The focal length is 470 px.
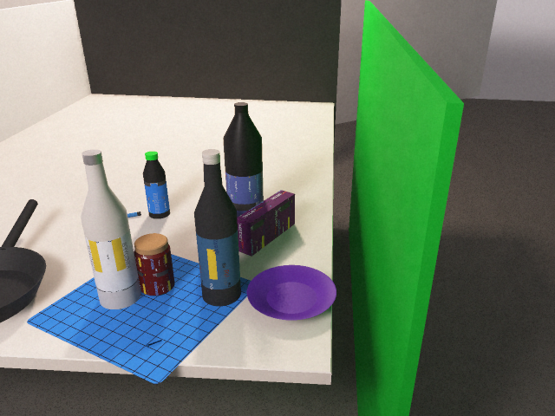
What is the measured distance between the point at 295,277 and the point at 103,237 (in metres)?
0.378

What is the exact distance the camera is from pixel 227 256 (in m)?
0.874

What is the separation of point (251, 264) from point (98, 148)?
0.916 meters

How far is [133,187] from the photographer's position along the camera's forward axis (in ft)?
4.599

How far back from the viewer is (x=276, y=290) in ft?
3.125

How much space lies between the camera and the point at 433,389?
5.225ft

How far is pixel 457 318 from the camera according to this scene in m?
1.910

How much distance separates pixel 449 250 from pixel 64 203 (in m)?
1.809

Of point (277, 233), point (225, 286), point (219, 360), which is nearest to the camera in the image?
point (219, 360)

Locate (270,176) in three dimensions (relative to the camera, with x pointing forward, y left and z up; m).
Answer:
(1.470, 0.022, 0.098)

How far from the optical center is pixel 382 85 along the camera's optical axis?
3.952 ft

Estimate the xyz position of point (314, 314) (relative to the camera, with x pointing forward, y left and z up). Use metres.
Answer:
(0.865, -0.068, -0.195)

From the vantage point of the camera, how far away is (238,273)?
3.013ft

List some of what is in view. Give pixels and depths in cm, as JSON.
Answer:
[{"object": "jar", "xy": [153, 264], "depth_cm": 91.1}, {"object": "bottle", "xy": [108, 238], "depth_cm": 84.8}, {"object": "box", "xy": [265, 222], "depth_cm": 108.3}]

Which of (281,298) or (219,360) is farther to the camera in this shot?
(281,298)

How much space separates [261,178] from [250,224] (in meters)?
0.136

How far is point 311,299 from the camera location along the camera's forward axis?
926 mm

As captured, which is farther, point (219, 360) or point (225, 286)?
point (225, 286)
